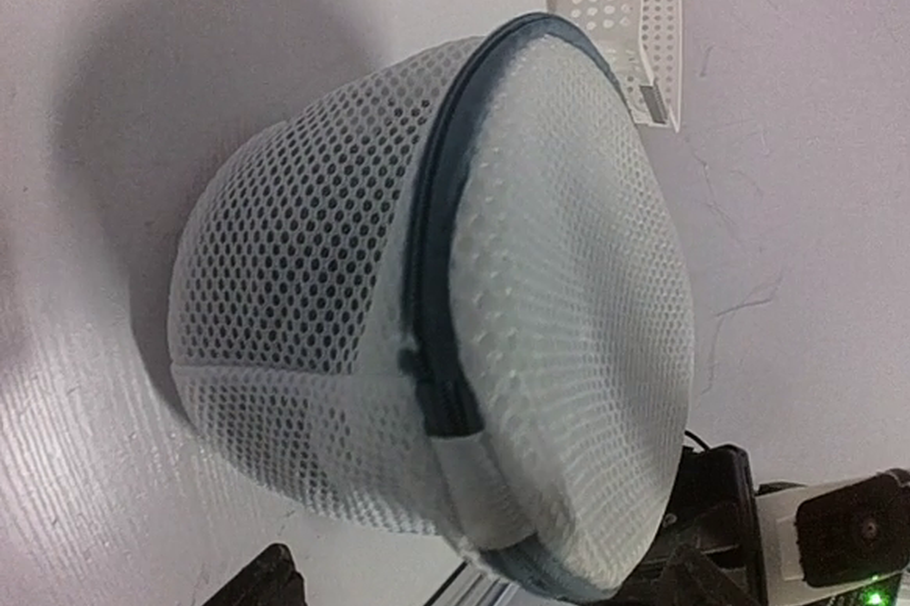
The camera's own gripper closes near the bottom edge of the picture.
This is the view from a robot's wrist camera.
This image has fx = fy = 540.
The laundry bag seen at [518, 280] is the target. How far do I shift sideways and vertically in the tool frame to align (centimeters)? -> right by 0.7 and up by 4.7
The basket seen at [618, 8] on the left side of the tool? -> no
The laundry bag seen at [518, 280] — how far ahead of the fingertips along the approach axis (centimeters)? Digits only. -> 3.4
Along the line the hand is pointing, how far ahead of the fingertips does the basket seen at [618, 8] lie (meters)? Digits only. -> 0.402
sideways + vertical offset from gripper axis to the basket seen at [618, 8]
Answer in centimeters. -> right by 11.2 and up by 14.3
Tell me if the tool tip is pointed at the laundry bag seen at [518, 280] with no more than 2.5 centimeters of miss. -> no
